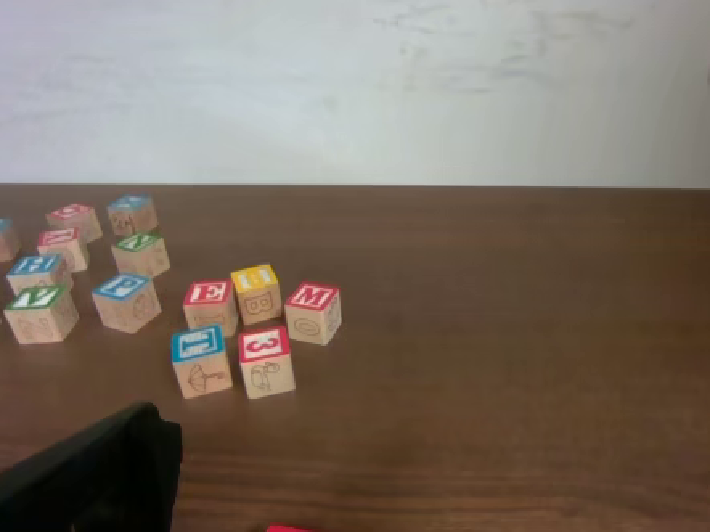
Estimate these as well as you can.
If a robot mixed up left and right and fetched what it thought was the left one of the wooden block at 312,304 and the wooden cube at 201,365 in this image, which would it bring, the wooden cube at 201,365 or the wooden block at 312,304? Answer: the wooden block
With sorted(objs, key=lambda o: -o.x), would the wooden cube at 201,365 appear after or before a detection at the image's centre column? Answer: after
